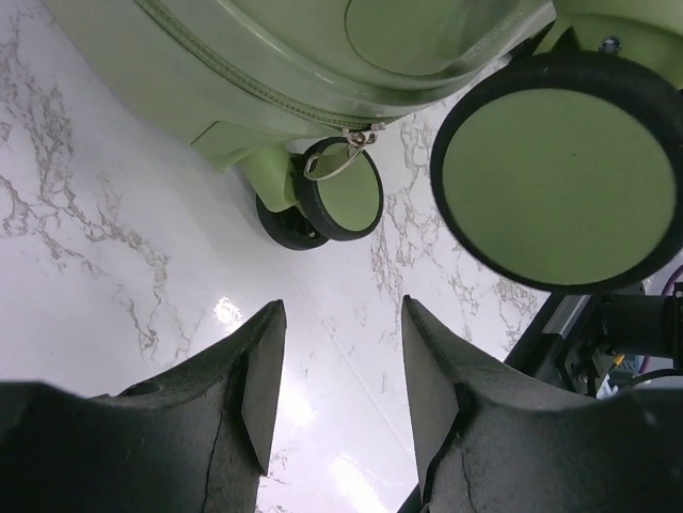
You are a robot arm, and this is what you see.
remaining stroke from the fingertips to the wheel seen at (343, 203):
0.076m
